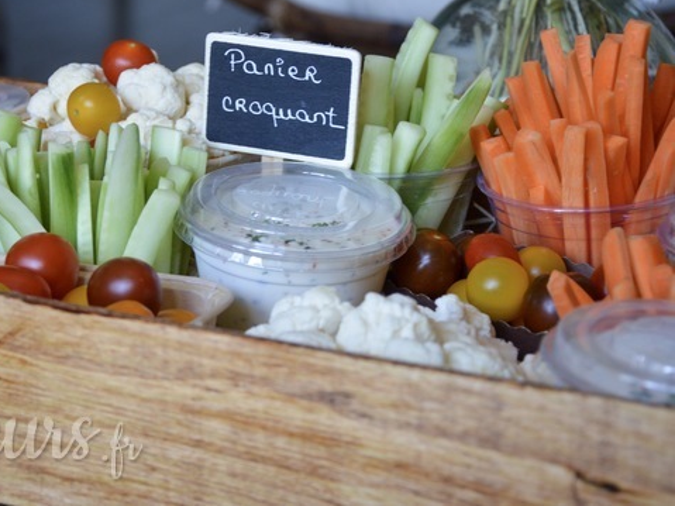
Work out how far the plastic container at column 292, row 233 is from the carrot stick at column 596, row 190. I need it in inches. A rough figure will do. Write numbers in words.
Six inches

Which object lies further away from the lens, the orange carrot stick at column 575, row 193 or the point at column 58, row 350?
The orange carrot stick at column 575, row 193

what depth is the carrot stick at column 596, row 190 at
I need it in inches. A rough figure will do. Write numbers in words.
Thirty-five inches

What's the camera depth reading for the plastic container at column 292, row 233? I need it in inches. A rough figure will do. Write numbers in words.
Thirty-three inches

